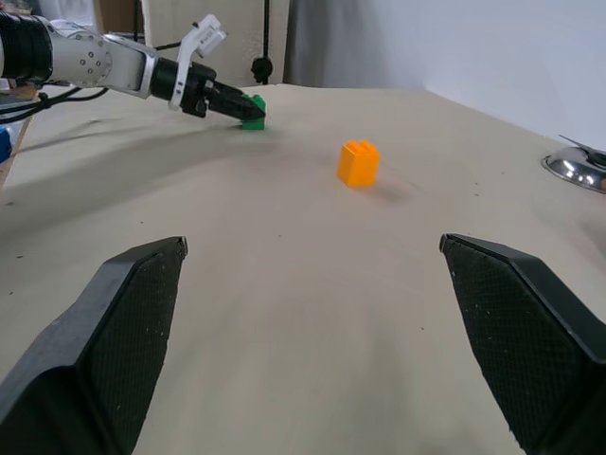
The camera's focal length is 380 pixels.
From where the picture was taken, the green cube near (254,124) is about 52.2 cm away.
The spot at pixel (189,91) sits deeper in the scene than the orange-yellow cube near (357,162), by 6.0 cm.
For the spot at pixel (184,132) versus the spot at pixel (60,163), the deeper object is the spot at pixel (184,132).
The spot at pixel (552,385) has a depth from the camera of 6.2 cm.
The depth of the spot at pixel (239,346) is 21.9 cm.
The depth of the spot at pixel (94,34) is 38.4 cm.
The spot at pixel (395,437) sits 17.8 cm from the camera.
